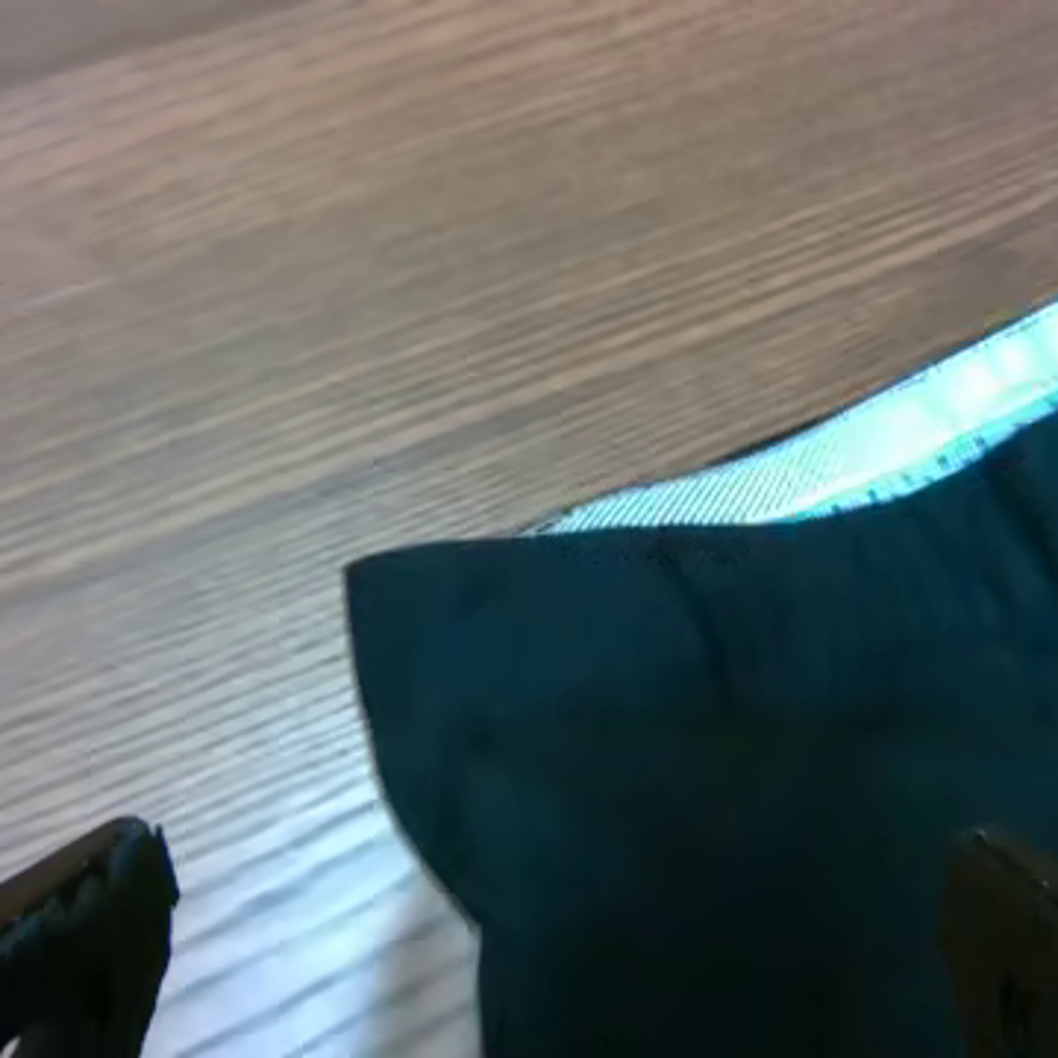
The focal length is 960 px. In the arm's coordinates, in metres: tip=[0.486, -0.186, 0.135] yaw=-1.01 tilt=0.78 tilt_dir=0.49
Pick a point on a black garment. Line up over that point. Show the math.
Black garment: pixel (709, 718)
Where the gripper would land: (518, 873)
Offset right in the image ≈ 0.041 m
Offset up in the image ≈ 0.032 m
Image right, in the arm's axes = (cos(yaw), sin(yaw)) = (cos(-1.01), sin(-1.01)) = (0.532, -0.847)
Image up, in the arm's axes = (-sin(yaw), cos(yaw)) = (0.847, 0.532)
Move = offset right * image right + offset up * image up = 0.041 * (0.532, -0.847) + 0.032 * (0.847, 0.532) = (0.049, -0.018) m
Target = tip + move = (0.486, -0.186) + (0.049, -0.018) = (0.535, -0.204) m
Length of the move = sqrt(0.049^2 + (-0.018)^2) = 0.052 m
Lined up to begin with (within 0.02 m)? 0.052 >= 0.02, so no
